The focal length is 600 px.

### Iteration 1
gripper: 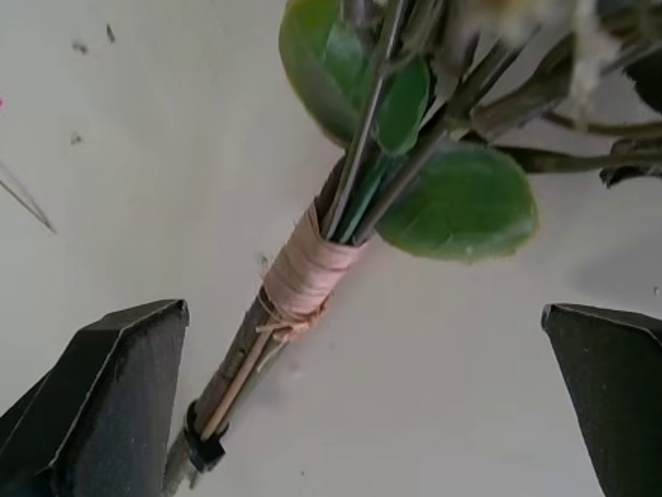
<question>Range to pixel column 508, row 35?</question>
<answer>Roughly 7.5 cm</answer>

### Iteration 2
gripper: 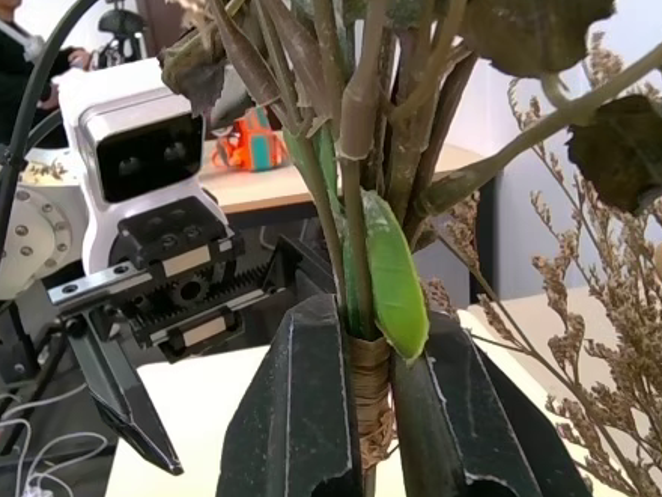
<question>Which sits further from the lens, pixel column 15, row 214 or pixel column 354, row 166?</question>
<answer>Pixel column 15, row 214</answer>
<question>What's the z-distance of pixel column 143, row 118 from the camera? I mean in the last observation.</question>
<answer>Roughly 21.6 cm</answer>
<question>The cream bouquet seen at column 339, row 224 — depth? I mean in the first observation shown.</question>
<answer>Roughly 9.5 cm</answer>
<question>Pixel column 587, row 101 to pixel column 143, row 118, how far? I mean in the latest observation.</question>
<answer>Roughly 16.9 cm</answer>
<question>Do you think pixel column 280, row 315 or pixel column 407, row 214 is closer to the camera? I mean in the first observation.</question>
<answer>Pixel column 407, row 214</answer>
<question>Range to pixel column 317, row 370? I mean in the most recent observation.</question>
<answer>Roughly 7.4 cm</answer>
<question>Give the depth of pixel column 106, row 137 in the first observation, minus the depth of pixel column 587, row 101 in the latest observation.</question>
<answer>6.0 cm</answer>
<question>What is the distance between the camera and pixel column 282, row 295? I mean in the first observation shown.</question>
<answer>Roughly 11.4 cm</answer>
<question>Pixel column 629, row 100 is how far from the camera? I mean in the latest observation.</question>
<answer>Roughly 8.7 cm</answer>
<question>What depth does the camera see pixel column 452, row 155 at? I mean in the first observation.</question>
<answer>Roughly 9.4 cm</answer>
